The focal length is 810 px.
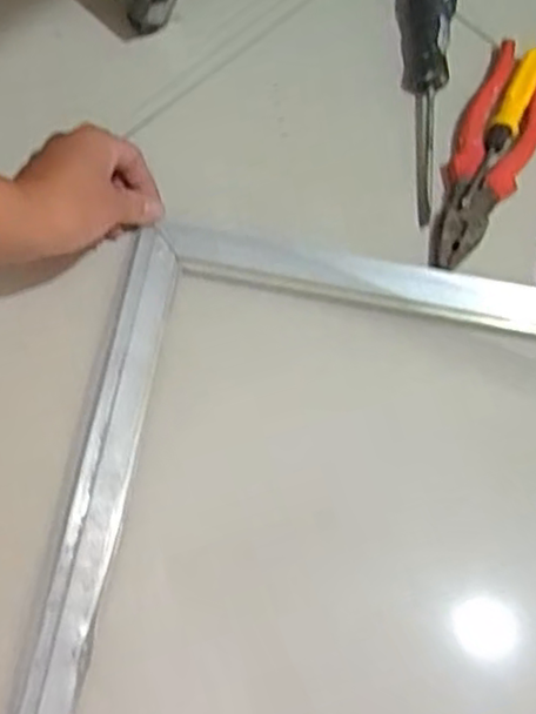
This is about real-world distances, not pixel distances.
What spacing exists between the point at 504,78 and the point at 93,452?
394mm

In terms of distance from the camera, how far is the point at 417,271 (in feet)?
1.74

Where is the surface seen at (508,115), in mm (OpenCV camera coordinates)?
(166, -168, 572)

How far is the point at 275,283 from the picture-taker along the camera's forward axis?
0.52m

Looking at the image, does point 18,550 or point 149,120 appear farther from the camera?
point 149,120

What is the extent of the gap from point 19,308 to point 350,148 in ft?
0.82

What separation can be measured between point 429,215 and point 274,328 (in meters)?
0.13

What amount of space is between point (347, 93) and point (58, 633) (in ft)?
1.33

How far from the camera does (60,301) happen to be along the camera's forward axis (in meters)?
0.50

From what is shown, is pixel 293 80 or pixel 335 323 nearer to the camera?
pixel 335 323

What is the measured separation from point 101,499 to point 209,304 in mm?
139

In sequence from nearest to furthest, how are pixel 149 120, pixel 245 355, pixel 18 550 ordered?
pixel 18 550, pixel 245 355, pixel 149 120

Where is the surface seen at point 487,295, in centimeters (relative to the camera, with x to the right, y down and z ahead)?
(13.8, -4.0, 52.7)

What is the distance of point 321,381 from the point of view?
1.655 feet

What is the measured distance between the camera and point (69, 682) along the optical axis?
0.42 m

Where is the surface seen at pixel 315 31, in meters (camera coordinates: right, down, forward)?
(0.036, -0.244, 0.599)

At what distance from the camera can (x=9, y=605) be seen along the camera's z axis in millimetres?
444

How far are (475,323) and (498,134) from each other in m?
0.14

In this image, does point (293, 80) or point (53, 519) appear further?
point (293, 80)

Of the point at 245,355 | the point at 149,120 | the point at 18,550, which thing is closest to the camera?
the point at 18,550

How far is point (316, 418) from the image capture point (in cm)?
49.9

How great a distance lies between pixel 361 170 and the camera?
1.812 feet

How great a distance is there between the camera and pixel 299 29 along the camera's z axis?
1.964 ft
